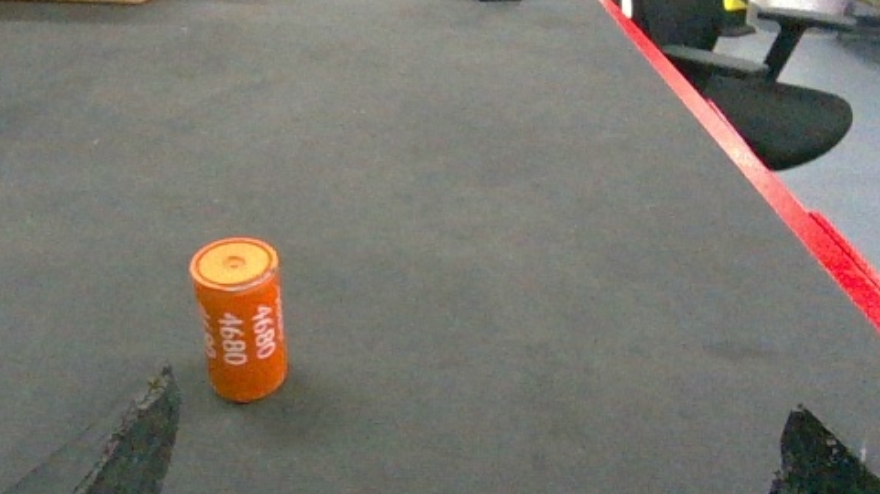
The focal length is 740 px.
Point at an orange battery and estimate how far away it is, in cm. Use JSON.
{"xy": [238, 319], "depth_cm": 37.7}
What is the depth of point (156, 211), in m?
0.599
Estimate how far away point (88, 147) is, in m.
0.708
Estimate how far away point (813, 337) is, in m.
0.472
